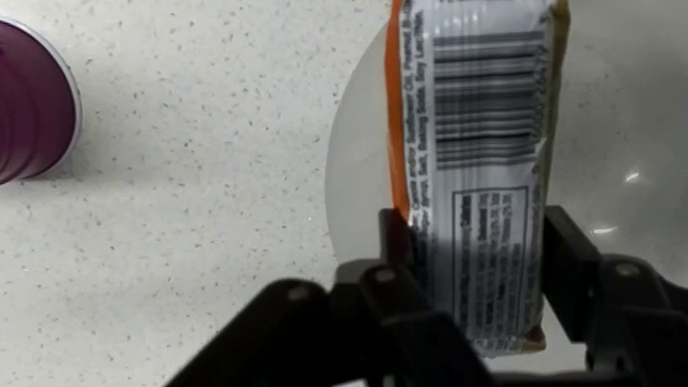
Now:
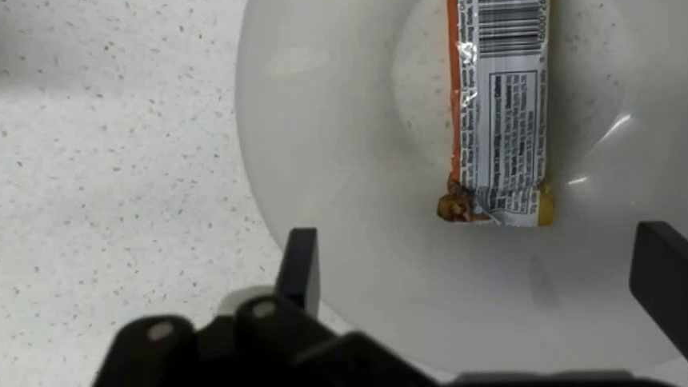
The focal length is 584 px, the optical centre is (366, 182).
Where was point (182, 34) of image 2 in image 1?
[251, 128]
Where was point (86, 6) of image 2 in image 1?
[168, 112]
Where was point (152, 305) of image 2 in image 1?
hidden
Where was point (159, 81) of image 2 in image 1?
[233, 169]
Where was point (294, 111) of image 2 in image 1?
[370, 200]
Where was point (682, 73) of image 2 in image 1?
[682, 128]
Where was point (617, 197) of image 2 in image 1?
[637, 235]
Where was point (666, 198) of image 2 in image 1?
[679, 236]
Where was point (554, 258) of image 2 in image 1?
hidden
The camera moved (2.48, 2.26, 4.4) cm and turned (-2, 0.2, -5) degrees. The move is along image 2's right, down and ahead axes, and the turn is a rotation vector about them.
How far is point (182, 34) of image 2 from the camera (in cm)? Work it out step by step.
Same point in image 1: (251, 128)
Lens distortion: small
Corrected for the turn = (251, 128) rotated by (2, -0.2, 5) degrees = (254, 97)
Shift in x = 254 - 182 = 72 px
Pixels from centre = 254 - 366 = -112 px
Depth = (focal length * move right - pixels from centre * move ahead) / shift = (584 * 2.48 - (-112) * 4.4) / 72 = (1448.32 - (-492.8)) / 72 = 1941.12 / 72 = 27.0 cm
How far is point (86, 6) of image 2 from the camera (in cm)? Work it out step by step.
Same point in image 1: (168, 112)
Lens distortion: small
Corrected for the turn = (168, 112) rotated by (2, -0.2, 5) degrees = (172, 74)
Shift in x = 172 - 86 = 86 px
Pixels from centre = 172 - 366 = -194 px
Depth = (focal length * move right - pixels from centre * move ahead) / shift = (584 * 2.48 - (-194) * 4.4) / 86 = (1448.32 - (-853.6)) / 86 = 2301.92 / 86 = 26.8 cm
